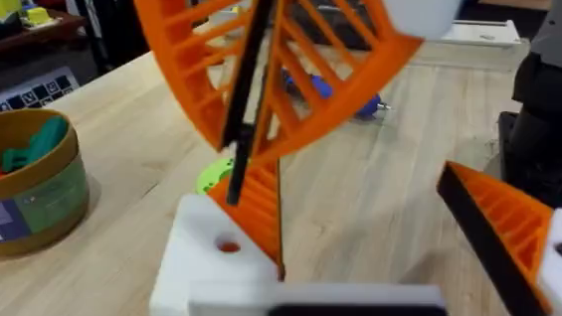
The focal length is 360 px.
From this vantage point, how far off is the surface at (248, 209)?
=> 16 cm
The surface at (257, 22) — depth?
=> 12 cm
Estimate the camera's range to the surface at (186, 35).
=> 13 cm
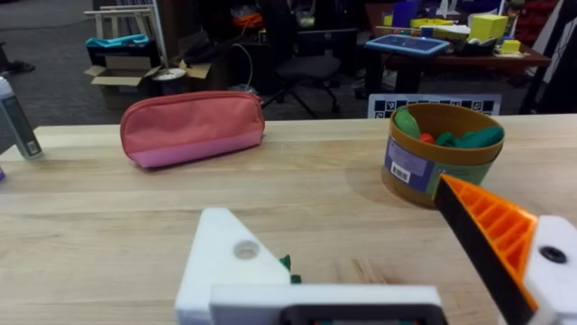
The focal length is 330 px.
From this vantage point, how far off is the surface at (174, 215)?
=> 44 cm
The surface at (19, 60) — depth?
=> 450 cm
Estimate the camera's range to the surface at (364, 131).
=> 63 cm
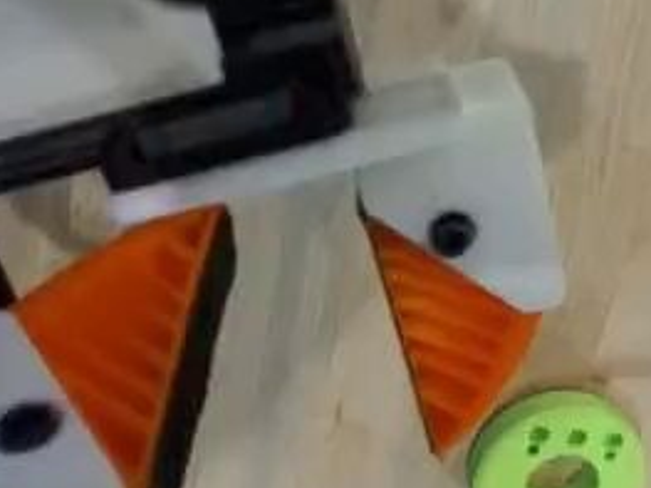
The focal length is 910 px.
From this vantage point, how far off is the surface at (543, 48)?
=> 37 cm
The surface at (233, 92) — depth?
=> 17 cm
Estimate the camera's range to the surface at (632, 105).
=> 38 cm
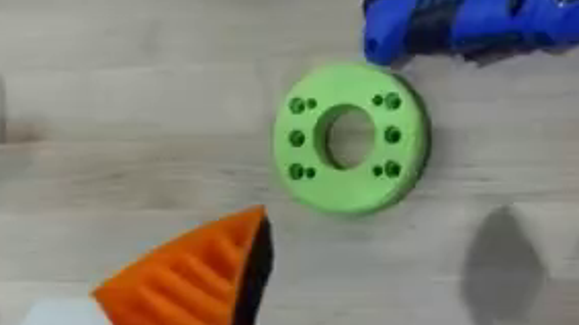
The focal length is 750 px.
From this vantage point, how far off is the surface at (238, 19)?
=> 49 cm
The surface at (9, 125) — depth?
=> 55 cm
Estimate the camera's range to the surface at (307, 223).
=> 45 cm
